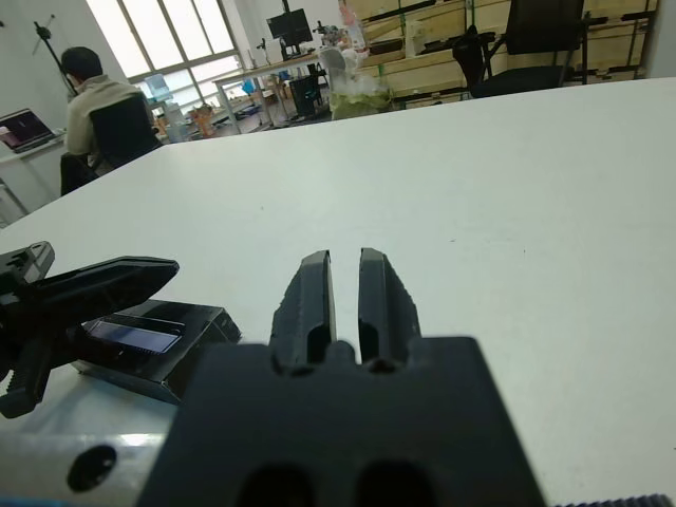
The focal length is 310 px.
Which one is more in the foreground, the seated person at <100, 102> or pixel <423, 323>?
pixel <423, 323>

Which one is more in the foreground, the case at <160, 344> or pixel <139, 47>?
the case at <160, 344>

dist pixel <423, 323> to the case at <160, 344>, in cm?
15.3 centimetres

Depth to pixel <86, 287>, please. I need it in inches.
7.0 inches

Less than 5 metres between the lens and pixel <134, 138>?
yep

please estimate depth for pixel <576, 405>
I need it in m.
0.126 metres

